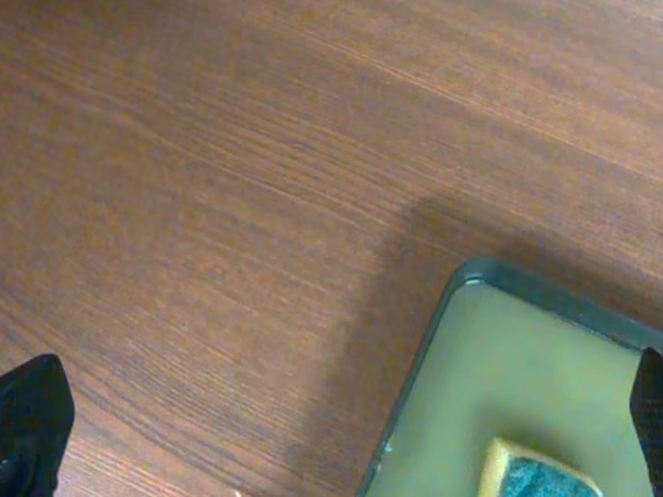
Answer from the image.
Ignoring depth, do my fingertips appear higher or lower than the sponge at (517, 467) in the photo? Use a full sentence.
The fingertips are higher in the photo.

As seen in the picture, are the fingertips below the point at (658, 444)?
No.

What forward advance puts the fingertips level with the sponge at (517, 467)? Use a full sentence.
The gripper's remaining advance to be level with the sponge at (517, 467) is 13.3 cm.

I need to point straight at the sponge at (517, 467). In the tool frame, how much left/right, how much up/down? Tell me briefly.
The gripper should go 8.6 cm right and 19.6 cm down.

